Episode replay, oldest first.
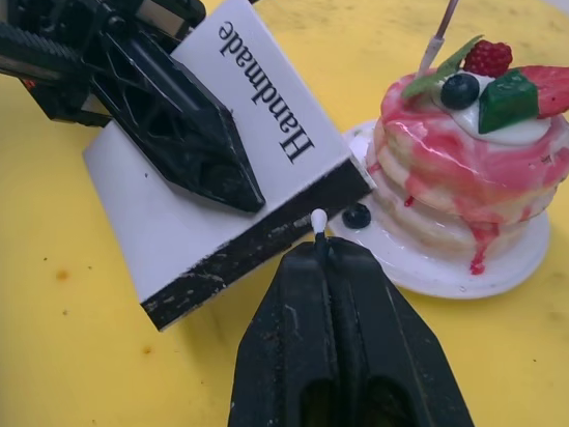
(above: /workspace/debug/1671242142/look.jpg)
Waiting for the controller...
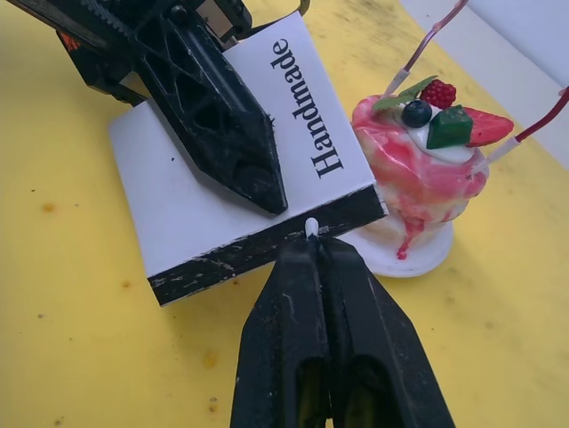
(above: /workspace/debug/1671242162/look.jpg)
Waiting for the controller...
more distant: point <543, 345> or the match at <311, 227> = point <543, 345>
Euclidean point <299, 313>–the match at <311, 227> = 0.043 m
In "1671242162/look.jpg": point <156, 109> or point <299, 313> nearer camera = point <299, 313>
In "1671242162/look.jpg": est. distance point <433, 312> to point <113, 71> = 0.211 m
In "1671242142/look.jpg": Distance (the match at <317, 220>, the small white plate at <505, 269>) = 0.126 m
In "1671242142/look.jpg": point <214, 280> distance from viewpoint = 0.122 m
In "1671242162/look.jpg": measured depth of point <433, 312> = 0.214 m
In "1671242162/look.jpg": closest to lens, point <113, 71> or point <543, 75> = point <113, 71>
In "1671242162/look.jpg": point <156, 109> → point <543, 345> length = 0.270 m
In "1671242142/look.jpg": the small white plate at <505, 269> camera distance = 0.184 m
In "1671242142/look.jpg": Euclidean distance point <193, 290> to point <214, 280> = 0.008 m
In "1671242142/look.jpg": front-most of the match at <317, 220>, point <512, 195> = the match at <317, 220>
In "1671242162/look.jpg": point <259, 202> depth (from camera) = 0.107 m
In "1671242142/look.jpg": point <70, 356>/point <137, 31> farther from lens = point <70, 356>
